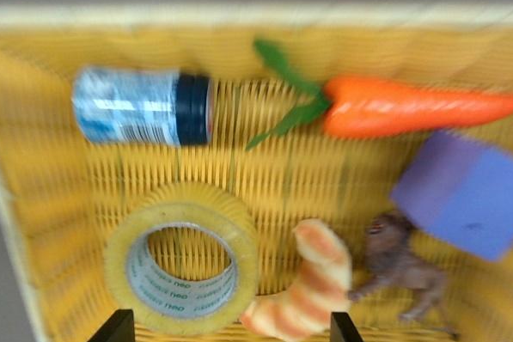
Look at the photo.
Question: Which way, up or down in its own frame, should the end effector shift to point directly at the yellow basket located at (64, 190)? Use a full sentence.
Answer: In gripper coordinates, the vertical direction toward the yellow basket located at (64, 190) is up.

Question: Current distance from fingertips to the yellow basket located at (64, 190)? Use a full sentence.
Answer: Distance from the claw tips to the yellow basket located at (64, 190) is estimated at 178 millimeters.

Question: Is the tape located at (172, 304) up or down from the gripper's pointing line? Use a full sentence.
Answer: To aim directly at the tape located at (172, 304), the end effector must shift, in its own frame, down.

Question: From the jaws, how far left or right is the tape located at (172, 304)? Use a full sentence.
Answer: The sideways correction needed to align the end effector with the tape located at (172, 304) is 56 millimeters to the left.

